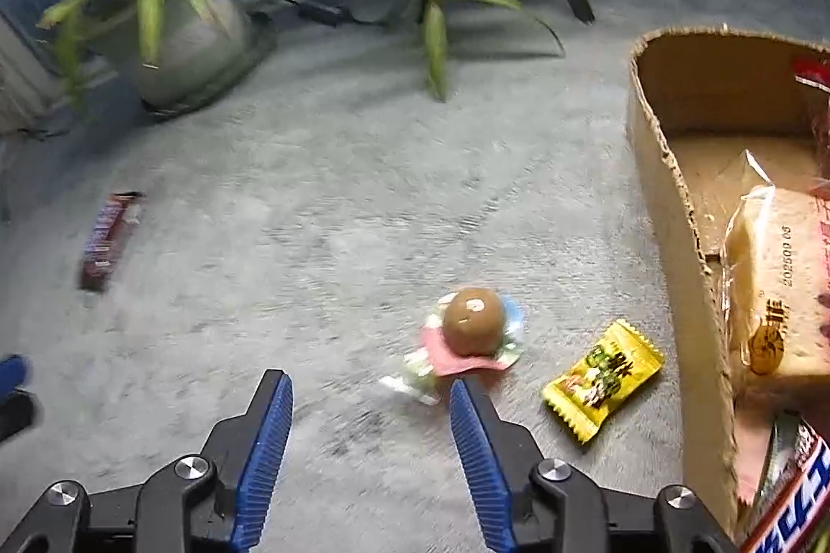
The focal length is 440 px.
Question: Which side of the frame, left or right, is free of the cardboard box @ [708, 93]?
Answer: left

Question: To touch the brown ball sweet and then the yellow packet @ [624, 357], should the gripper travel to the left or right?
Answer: right

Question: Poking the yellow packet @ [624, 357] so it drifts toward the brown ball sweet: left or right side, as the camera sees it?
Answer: right

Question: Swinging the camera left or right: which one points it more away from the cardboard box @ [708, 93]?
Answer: left

